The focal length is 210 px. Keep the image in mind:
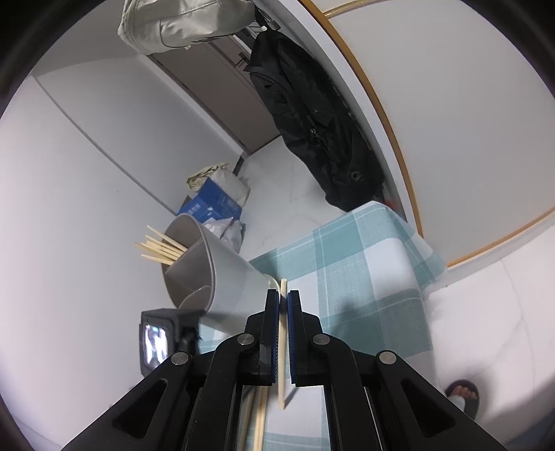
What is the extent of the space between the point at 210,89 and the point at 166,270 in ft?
8.178

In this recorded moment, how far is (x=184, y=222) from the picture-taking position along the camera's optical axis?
0.866 ft

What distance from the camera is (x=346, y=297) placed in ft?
0.798

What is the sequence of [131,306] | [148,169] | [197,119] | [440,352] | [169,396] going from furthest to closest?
[197,119] > [148,169] > [131,306] > [440,352] > [169,396]

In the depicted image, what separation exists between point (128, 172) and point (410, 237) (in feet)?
5.311

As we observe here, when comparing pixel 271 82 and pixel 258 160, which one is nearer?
pixel 271 82

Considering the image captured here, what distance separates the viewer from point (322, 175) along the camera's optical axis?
43.0 cm

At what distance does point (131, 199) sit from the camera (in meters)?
1.134

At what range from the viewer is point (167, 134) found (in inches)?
62.46

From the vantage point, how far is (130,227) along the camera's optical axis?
1.076 meters

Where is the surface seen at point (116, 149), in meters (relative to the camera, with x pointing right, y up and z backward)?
(-1.209, 0.658, -1.087)

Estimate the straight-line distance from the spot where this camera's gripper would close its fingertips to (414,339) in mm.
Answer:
141

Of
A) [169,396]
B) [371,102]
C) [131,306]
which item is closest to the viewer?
[169,396]

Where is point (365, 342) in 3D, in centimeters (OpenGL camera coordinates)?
(8.5, -10.6, -19.4)

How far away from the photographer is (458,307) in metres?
0.442

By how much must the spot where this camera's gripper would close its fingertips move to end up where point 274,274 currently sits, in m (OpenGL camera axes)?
(-0.017, -0.020, -0.219)

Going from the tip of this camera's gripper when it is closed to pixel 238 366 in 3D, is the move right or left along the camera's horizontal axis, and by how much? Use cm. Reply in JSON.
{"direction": "left", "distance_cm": 1.7}

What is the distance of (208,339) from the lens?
1.158ft

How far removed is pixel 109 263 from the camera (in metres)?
0.890

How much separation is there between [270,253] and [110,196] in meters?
1.254

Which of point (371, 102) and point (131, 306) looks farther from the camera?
point (131, 306)

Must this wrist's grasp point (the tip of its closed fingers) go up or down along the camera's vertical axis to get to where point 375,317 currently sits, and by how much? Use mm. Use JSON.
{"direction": "down", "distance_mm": 46}

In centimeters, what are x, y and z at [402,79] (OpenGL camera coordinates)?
(13.1, 17.7, -15.8)

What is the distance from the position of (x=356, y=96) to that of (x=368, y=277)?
0.209 meters

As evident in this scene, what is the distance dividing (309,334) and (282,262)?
0.269 metres

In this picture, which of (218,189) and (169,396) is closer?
(169,396)

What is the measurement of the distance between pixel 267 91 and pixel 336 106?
12.7 centimetres
